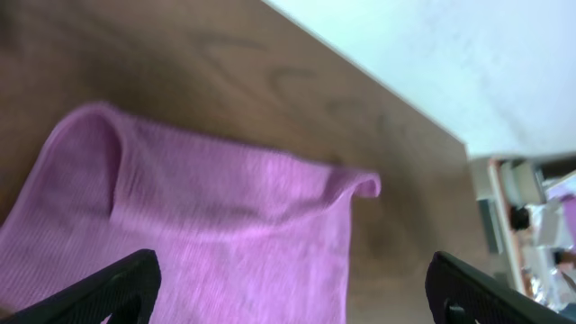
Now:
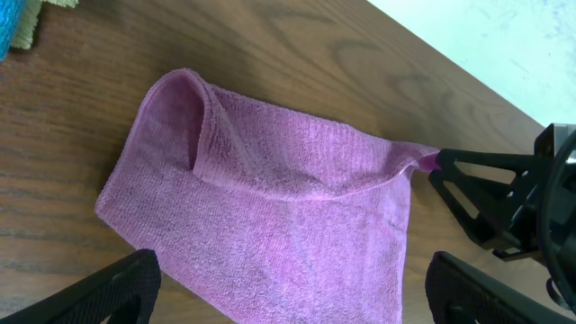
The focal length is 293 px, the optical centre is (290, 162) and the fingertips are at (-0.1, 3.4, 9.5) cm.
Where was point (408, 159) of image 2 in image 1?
[346, 185]
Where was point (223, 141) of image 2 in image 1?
[146, 182]
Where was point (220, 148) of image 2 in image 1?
[144, 191]
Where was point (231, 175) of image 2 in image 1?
[157, 219]
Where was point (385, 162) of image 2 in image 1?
[324, 189]
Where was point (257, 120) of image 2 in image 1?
[188, 156]
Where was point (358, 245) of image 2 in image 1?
[300, 276]
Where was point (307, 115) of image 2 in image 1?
[243, 147]
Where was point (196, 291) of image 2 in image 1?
out of view
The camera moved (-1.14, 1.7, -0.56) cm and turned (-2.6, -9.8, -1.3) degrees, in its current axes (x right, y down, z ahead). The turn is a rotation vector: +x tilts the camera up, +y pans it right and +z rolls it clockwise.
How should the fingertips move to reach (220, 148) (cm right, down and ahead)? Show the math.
In image 1: (144, 191)
Lens distortion: small
Without the rotation = (144, 191) rotated by (2.6, 9.8, 1.3) degrees = (202, 174)
Shift in y = 174 - 148 = 26 px
Pixels from centre = 174 - 162 = 12 px
Depth = (focal length × move down - pixels from centre × move ahead) / shift = (293 × 1.7 - 12 × (-0.56)) / 26 = (498.1 - (-6.72)) / 26 = 504.82 / 26 = 19.4 cm
Right of the camera = (x - centre x) × depth / focal length = (220 - 290) × 19.4 / 293 = -4.6 cm
Down from the camera = (y - centre y) × depth / focal length = (148 - 162) × 19.4 / 293 = -0.9 cm
Offset = (right, down, depth) - fingertips = (-4.6, -0.9, 19.4) - (-0.1, 3.4, 9.5) = (-4.5, -4.3, 9.9) cm
Would the fingertips close on that exact spot? no
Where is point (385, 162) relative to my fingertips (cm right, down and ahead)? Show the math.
In image 1: (324, 189)
Lens distortion: small
Without the rotation = (324, 189) rotated by (2.6, 9.8, 1.3) degrees = (376, 178)
Shift in y = 178 - 162 = 16 px
Pixels from centre = 178 - 162 = 16 px
Depth = (focal length × move down - pixels from centre × move ahead) / shift = (293 × 1.7 - 16 × (-0.56)) / 16 = (498.1 - (-8.96)) / 16 = 507.06 / 16 = 31.7 cm
Right of the camera = (x - centre x) × depth / focal length = (385 - 290) × 31.7 / 293 = 10.3 cm
Down from the camera = (y - centre y) × depth / focal length = (162 - 162) × 31.7 / 293 = 0.0 cm
Offset = (right, down, depth) - fingertips = (10.3, 0.0, 31.7) - (-0.1, 3.4, 9.5) = (10.4, -3.4, 22.2) cm
Would the fingertips close on that exact spot? no
